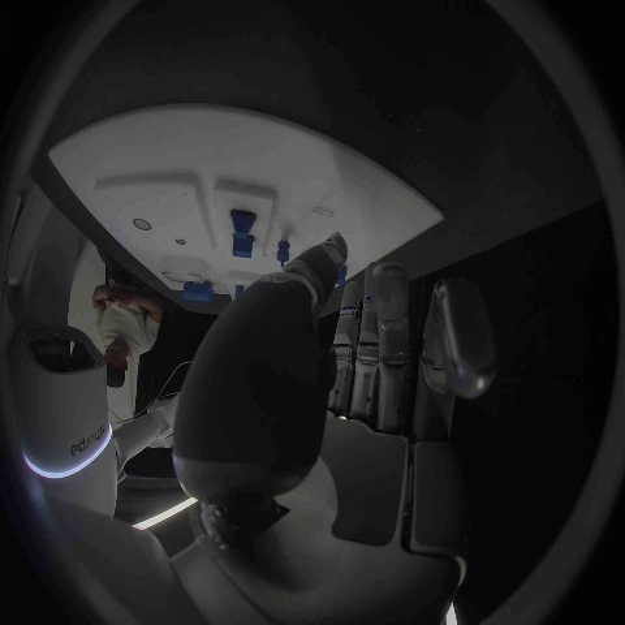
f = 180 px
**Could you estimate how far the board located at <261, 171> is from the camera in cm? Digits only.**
11.4

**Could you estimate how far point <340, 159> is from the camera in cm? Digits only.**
10.7

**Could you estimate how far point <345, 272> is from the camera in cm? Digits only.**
26.7

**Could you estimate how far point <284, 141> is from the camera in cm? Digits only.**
9.4

